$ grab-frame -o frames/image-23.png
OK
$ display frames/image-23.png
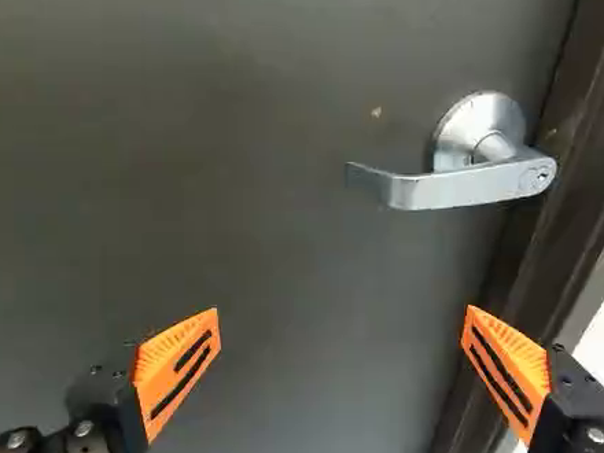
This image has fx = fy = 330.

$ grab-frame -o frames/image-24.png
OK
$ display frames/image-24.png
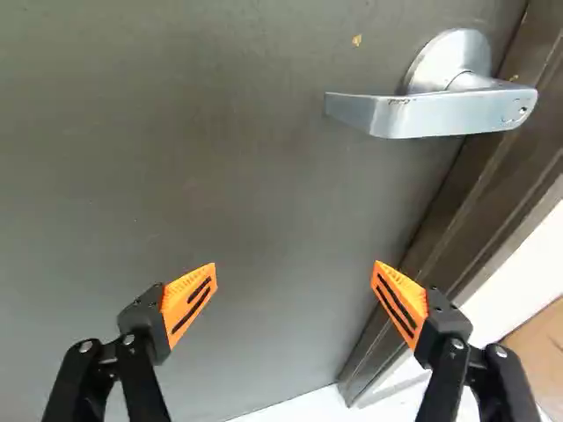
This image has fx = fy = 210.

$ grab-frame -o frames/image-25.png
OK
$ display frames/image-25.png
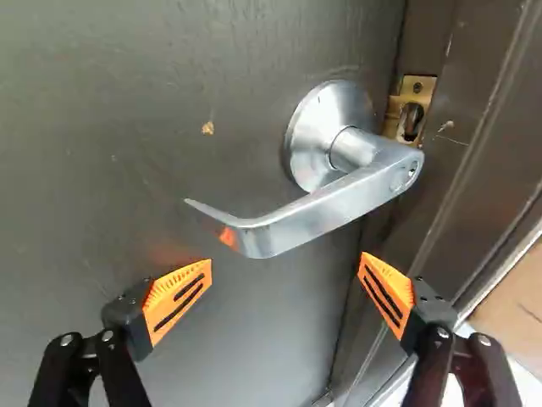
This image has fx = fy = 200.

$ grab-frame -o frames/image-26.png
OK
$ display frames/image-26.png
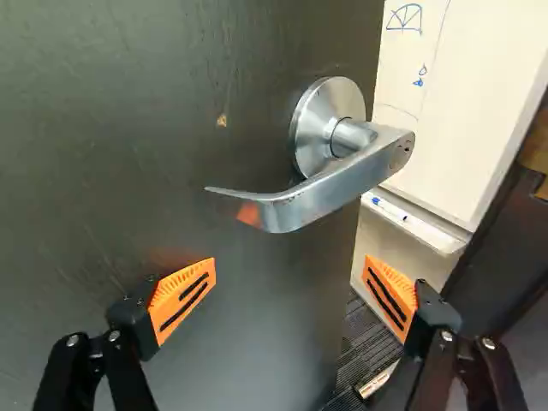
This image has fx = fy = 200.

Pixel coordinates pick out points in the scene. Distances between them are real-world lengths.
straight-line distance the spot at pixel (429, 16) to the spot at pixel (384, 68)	130 mm.
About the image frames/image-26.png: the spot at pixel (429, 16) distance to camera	405 mm.
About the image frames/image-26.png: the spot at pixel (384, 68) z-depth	527 mm.
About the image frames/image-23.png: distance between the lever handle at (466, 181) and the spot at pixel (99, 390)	208 mm.
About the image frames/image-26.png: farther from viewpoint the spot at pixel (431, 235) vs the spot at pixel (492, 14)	The spot at pixel (431, 235).
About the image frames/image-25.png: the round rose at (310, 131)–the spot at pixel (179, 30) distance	91 mm.
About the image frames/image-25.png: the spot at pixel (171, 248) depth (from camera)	142 mm.
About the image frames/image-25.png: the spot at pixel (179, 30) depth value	94 mm.
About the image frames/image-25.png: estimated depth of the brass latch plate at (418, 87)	144 mm.
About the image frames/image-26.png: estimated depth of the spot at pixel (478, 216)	453 mm.
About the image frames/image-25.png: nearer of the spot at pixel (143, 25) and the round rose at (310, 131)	The spot at pixel (143, 25).
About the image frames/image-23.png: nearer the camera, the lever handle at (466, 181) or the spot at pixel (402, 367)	The lever handle at (466, 181).
